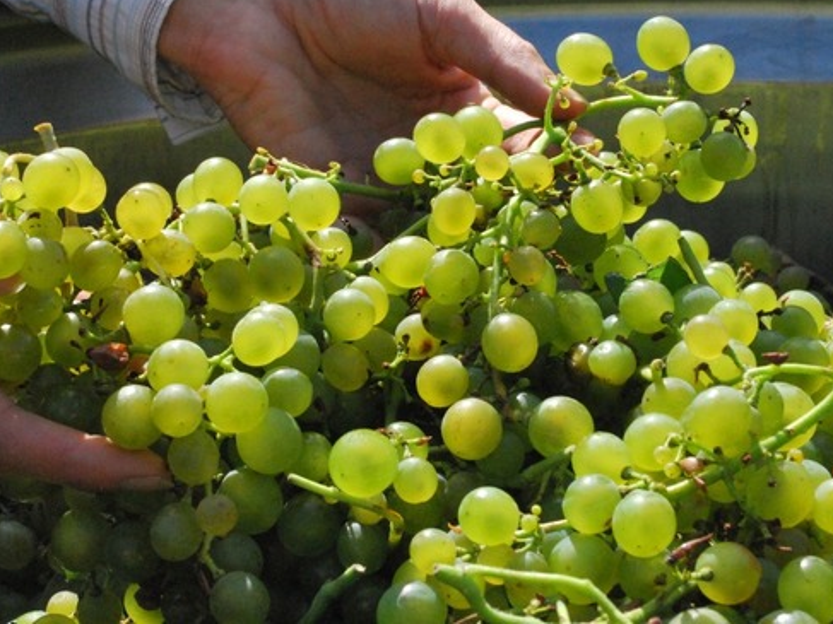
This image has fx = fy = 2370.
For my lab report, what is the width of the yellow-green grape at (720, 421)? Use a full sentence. The physical width of the yellow-green grape at (720, 421) comes out to 16 mm.
